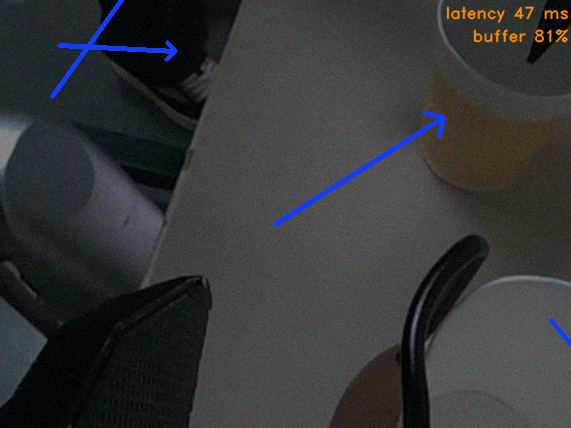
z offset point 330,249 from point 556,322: 11 cm
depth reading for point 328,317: 32 cm
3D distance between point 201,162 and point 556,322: 18 cm
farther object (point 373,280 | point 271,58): point 271,58
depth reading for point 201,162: 35 cm
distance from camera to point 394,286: 33 cm
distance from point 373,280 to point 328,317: 3 cm
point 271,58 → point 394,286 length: 13 cm
